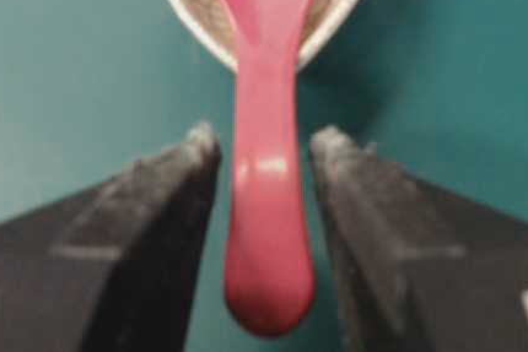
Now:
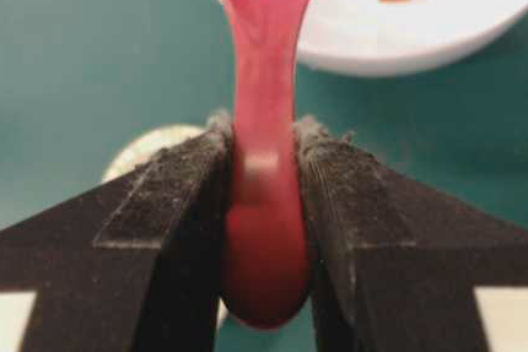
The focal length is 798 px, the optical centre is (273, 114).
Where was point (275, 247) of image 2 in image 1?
moved
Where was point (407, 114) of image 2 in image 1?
out of view
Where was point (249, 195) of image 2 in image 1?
moved
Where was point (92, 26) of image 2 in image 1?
out of view
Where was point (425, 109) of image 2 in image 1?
out of view
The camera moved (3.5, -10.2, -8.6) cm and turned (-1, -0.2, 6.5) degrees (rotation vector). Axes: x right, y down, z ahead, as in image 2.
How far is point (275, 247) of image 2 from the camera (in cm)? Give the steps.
Match in image 1: it moved, so can't triangulate
Estimated depth ≈ 14.6 cm
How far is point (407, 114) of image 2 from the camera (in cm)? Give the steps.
Match in image 1: out of view, so can't triangulate
Estimated depth ≈ 35.9 cm
